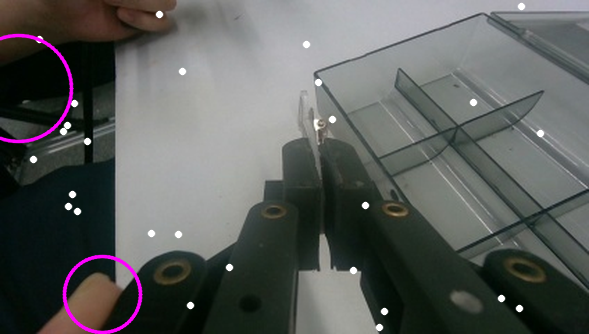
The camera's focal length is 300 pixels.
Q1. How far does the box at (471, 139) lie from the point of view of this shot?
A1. 16.5 centimeters.

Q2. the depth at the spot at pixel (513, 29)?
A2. 18.1 centimeters.

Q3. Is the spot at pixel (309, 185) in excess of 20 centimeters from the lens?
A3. No.

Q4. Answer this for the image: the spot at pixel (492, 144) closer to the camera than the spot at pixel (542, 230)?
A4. No.

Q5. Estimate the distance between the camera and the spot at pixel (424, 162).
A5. 18.7 centimeters.

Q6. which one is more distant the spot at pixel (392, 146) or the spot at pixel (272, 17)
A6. The spot at pixel (272, 17).

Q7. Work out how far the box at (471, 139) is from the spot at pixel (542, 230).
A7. 5.5 centimeters.

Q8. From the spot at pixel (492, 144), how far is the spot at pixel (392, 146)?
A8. 6.2 centimeters.

